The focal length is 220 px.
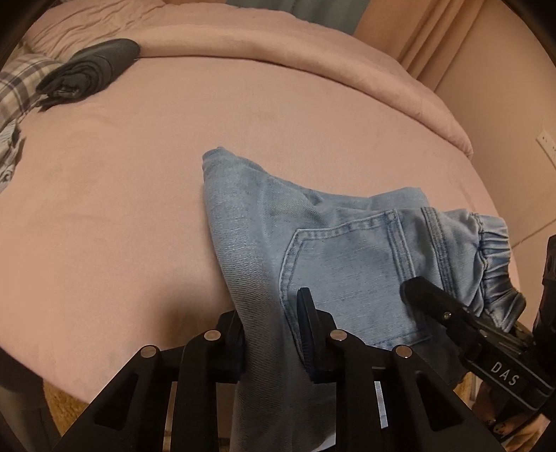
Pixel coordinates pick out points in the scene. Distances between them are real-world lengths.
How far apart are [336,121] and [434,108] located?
0.448 metres

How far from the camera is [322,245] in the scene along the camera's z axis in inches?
5.20

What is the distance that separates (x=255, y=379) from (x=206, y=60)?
1.794 ft

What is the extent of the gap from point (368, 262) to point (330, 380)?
8.9 cm

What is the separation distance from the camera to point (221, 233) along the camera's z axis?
0.099 meters

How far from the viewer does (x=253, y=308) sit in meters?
0.086

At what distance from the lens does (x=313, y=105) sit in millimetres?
332

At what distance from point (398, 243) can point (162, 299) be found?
175 mm

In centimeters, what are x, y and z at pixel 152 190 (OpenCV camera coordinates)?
(-11.8, -3.4, 17.8)

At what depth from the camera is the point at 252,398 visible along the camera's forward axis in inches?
2.58

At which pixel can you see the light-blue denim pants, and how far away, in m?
(336, 251), 0.133 m

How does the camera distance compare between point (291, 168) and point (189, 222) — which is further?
point (291, 168)

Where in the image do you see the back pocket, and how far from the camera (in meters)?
(347, 268), 0.129 meters

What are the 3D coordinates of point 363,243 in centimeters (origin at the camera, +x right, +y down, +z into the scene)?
(5.7, 1.1, 13.6)

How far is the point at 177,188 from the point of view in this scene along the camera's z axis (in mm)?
186

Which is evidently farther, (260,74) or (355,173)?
(260,74)

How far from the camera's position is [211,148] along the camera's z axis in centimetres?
22.1

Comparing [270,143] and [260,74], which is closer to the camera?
[270,143]

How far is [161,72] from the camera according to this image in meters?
0.304

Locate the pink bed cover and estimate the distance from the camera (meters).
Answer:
(121, 208), 0.160 meters
